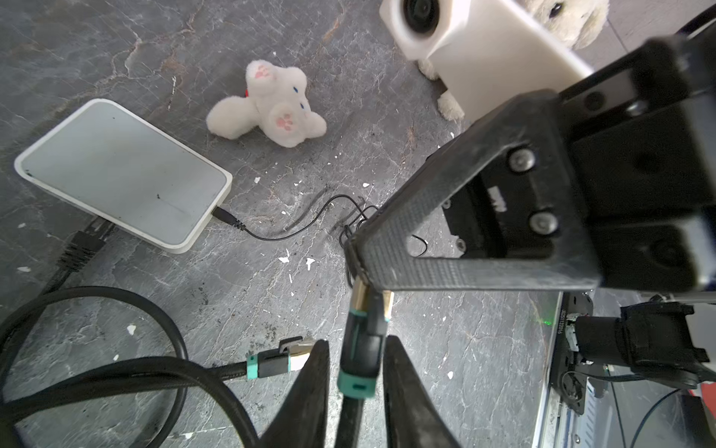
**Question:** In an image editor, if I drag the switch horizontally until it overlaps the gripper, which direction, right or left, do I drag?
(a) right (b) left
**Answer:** (a) right

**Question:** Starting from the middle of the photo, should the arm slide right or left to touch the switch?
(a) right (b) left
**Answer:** (b) left

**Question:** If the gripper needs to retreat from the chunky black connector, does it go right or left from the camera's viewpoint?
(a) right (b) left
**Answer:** (a) right

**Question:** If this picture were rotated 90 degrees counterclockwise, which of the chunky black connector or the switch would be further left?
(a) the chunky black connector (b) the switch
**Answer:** (b) the switch

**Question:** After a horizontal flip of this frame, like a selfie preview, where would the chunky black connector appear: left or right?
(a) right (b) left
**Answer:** (a) right

